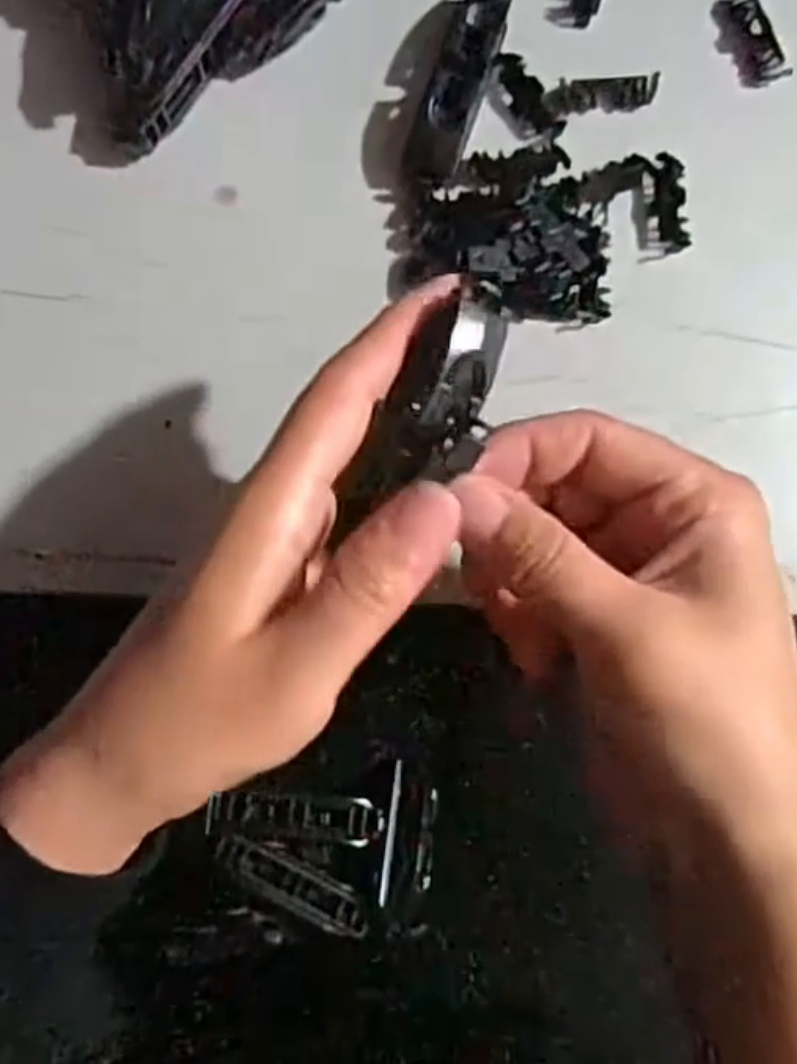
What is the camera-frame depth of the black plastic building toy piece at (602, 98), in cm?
31.7
